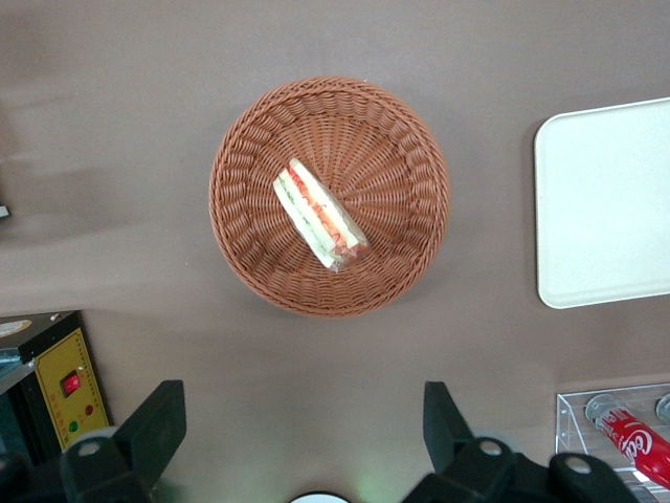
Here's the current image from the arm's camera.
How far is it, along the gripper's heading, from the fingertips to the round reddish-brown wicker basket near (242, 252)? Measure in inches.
14.4 in

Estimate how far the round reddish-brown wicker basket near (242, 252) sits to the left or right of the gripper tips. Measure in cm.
10.9 cm to the left

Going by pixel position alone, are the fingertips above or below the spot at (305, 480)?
above

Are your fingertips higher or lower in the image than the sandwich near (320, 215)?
lower

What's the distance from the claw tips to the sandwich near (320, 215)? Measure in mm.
313 mm

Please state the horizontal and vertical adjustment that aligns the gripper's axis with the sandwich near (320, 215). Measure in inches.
0.2 in to the left and 1.9 in up

